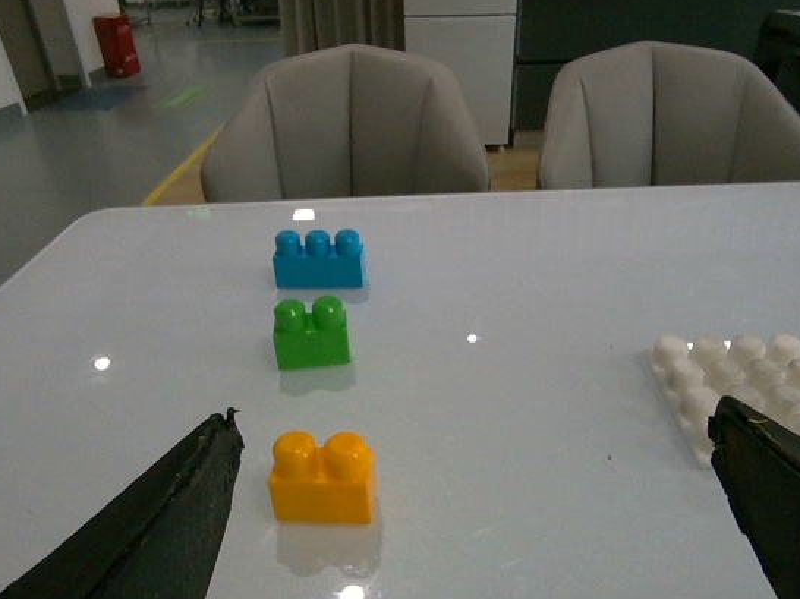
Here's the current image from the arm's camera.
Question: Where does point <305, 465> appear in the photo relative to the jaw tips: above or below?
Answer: Point <305, 465> appears below the jaw tips in the photo.

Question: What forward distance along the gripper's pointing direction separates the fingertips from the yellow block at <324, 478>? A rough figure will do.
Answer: About 0.18 m along the axis.

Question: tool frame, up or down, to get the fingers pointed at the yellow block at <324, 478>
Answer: It's down.

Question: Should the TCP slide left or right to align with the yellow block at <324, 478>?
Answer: My answer: left.

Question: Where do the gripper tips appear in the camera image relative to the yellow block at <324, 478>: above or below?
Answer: In the camera image, the gripper tips are above the yellow block at <324, 478>.

